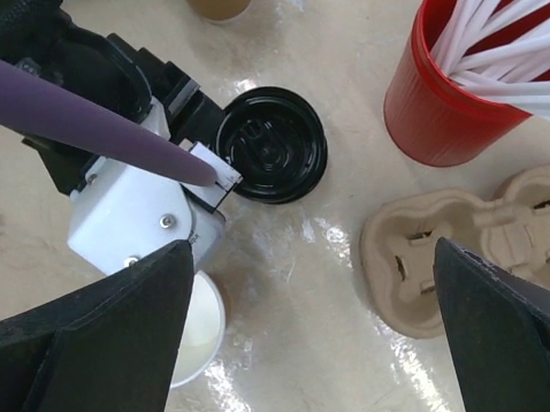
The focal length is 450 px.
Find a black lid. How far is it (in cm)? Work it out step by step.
Pixel: (270, 138)
Endpoints: (246, 92), (298, 198)
Apparent size = √((298 - 246)² + (198 - 92)²) = 118 px
Physical size ≈ 9.6 cm
Depth = focal length · physical size / apparent size = 450 · 9.6 / 118 = 36.6 cm
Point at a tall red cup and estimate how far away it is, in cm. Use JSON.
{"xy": [440, 124], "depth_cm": 32.0}
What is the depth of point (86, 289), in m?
0.10
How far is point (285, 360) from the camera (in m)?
0.39
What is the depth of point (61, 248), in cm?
40.3
